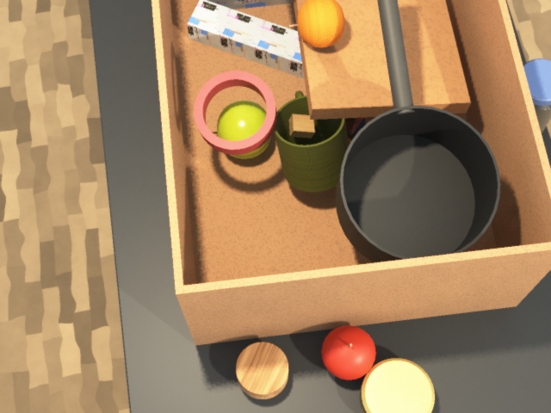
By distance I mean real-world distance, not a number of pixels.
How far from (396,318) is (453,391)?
10.8cm

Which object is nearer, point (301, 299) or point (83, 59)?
point (301, 299)

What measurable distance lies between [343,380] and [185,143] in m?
0.38

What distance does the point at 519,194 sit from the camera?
0.99 meters

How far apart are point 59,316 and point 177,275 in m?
0.99

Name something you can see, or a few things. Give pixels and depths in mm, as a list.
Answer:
- pot [414,173]: 1013 mm
- mug [311,159]: 1025 mm

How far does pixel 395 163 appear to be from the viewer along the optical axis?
101.5cm

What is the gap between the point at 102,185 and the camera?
189.3 cm

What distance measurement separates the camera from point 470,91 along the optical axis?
3.743ft

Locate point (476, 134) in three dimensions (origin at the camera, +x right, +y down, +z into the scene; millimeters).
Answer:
(216, -77, 930)

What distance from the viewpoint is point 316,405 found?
1.03m

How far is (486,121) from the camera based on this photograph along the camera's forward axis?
3.557ft

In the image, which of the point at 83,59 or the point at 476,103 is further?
the point at 83,59

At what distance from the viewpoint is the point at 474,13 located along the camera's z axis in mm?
1082

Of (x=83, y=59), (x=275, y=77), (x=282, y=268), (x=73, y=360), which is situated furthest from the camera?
(x=83, y=59)

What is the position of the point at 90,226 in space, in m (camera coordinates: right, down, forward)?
(-0.396, 0.043, 1.857)

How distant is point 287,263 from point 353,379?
0.17m

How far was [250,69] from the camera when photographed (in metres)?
1.20
